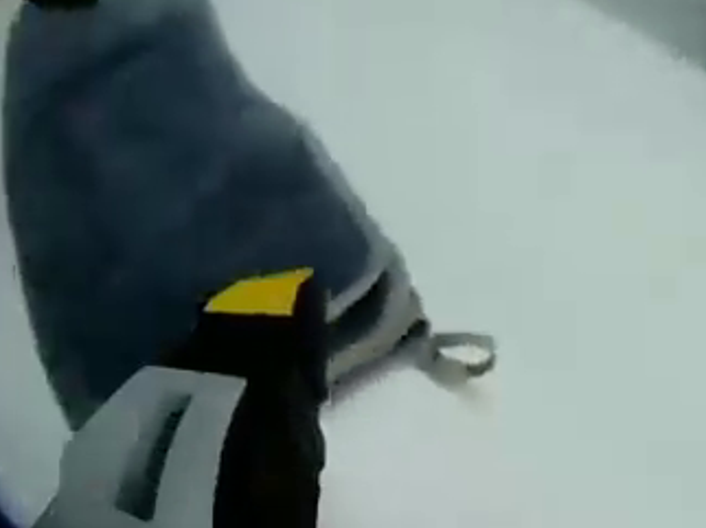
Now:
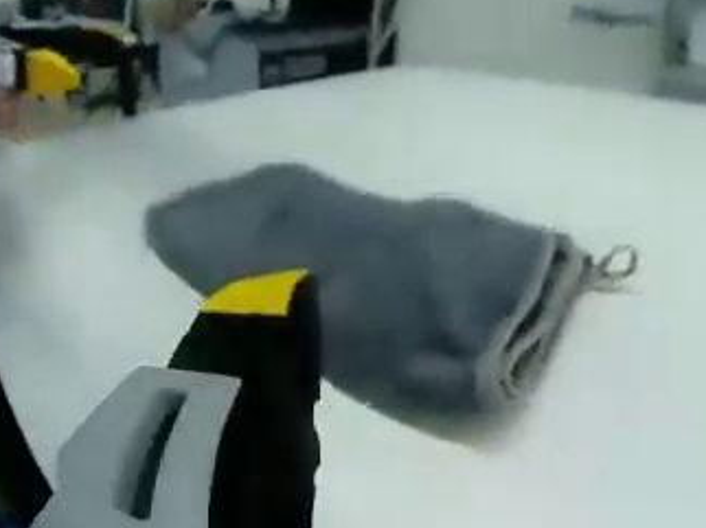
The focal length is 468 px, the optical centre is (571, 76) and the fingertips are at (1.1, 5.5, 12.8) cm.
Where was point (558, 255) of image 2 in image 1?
[380, 286]
